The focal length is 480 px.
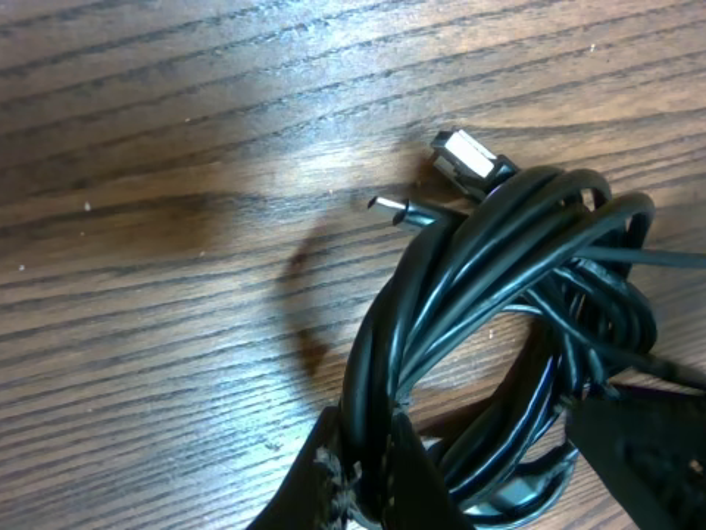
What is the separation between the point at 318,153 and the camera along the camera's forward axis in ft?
0.386

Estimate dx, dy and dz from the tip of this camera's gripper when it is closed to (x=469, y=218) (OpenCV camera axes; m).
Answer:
(0.023, -0.044, 0.010)

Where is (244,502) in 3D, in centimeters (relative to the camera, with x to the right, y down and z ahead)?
(-3.2, 7.1, 14.4)

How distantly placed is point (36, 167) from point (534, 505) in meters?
0.168

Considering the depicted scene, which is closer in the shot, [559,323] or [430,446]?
[559,323]

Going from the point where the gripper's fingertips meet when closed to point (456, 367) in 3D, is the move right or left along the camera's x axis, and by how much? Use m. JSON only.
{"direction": "right", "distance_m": 0.030}

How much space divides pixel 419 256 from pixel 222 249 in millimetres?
50

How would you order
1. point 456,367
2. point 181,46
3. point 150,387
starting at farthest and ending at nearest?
point 456,367
point 150,387
point 181,46

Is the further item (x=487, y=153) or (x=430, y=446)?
(x=430, y=446)

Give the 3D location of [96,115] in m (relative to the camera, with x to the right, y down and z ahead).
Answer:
(-0.054, -0.031, 0.102)

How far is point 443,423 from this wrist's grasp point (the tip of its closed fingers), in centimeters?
6.9

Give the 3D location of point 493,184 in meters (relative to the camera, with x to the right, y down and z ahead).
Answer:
(0.037, -0.021, 0.125)

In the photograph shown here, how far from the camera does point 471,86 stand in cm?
12.3

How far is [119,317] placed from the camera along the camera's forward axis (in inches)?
4.60

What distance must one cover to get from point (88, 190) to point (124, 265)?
0.72 inches

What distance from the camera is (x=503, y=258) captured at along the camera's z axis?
101 mm

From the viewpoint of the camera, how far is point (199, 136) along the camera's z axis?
0.358ft

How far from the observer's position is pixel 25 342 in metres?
0.113

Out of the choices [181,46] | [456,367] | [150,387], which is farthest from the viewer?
[456,367]

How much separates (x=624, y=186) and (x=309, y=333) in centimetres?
10.8

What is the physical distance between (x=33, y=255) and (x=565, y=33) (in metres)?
0.142

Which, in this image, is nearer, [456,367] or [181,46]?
[181,46]

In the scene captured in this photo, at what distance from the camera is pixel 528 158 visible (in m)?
0.134

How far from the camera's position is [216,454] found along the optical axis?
136 millimetres

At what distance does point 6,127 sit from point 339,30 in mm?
72

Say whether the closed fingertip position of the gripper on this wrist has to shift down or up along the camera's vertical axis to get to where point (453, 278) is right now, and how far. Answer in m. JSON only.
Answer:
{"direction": "up", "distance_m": 0.031}

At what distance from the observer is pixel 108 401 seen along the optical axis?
0.402 ft
